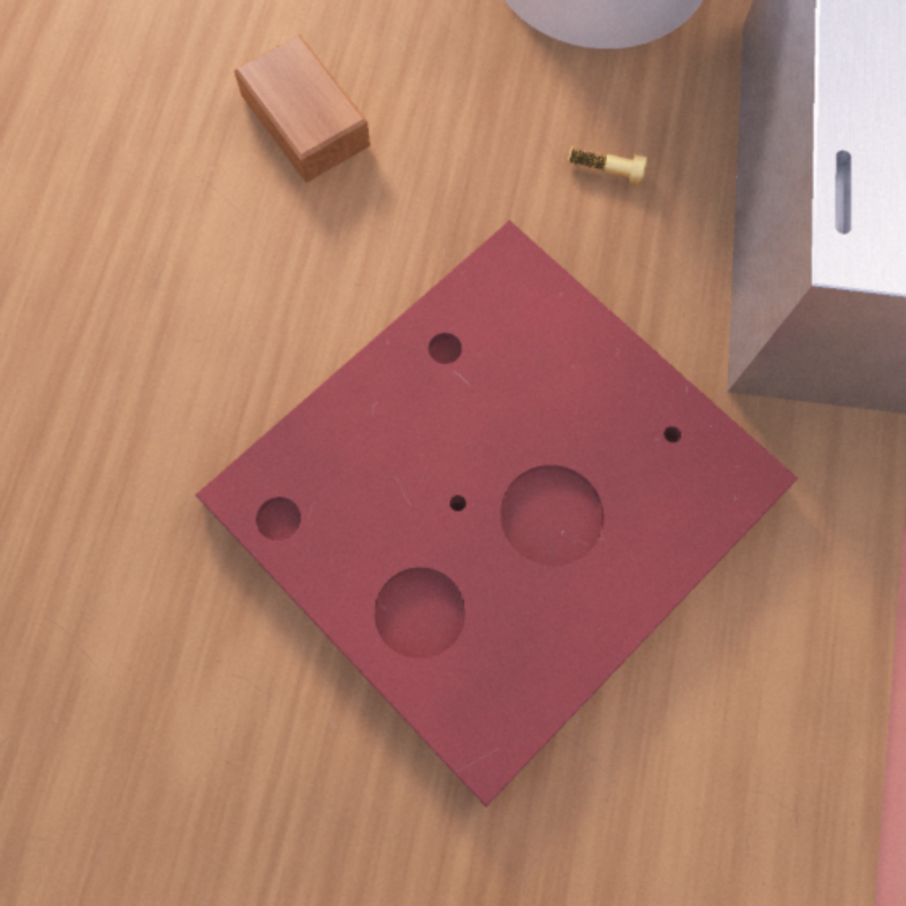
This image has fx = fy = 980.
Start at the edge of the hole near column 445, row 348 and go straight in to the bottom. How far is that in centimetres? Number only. 0.5
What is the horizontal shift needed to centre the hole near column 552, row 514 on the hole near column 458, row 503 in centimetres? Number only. 2.8
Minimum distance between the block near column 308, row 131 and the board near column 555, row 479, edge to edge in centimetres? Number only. 5.6
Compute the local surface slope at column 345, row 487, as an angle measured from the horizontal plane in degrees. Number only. 0
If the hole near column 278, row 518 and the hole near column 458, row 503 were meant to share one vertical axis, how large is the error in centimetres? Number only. 5.2
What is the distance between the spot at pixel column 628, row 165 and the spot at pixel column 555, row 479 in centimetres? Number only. 11.1
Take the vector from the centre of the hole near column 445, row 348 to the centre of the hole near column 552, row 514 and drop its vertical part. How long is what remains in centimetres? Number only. 6.1
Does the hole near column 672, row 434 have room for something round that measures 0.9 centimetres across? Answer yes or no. No.
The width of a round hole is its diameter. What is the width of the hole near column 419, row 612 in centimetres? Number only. 2.6
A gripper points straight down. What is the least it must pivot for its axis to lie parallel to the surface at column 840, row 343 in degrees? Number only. 0
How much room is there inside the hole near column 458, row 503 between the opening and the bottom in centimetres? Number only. 0.9
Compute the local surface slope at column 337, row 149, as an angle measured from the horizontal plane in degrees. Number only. 89
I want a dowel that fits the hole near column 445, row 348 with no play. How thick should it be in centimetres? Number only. 1.0
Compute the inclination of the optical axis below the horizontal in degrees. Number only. 73
